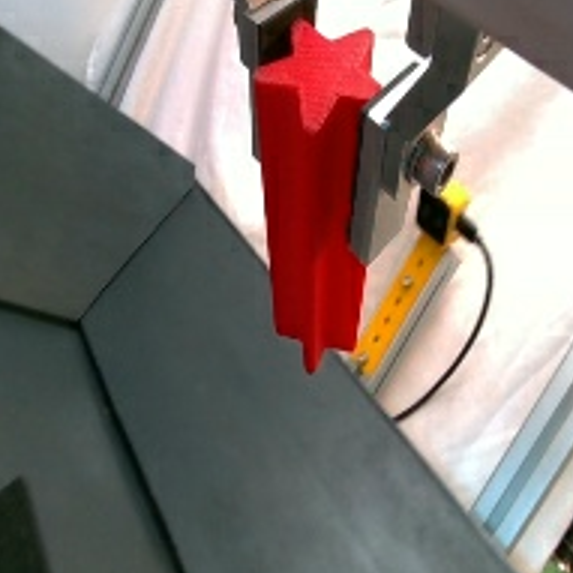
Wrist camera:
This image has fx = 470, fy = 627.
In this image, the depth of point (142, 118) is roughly 93.1 cm.
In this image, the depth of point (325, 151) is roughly 11.4 cm.
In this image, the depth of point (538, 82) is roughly 51.2 cm.
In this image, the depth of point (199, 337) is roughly 49.0 cm.
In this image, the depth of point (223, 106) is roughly 76.3 cm.
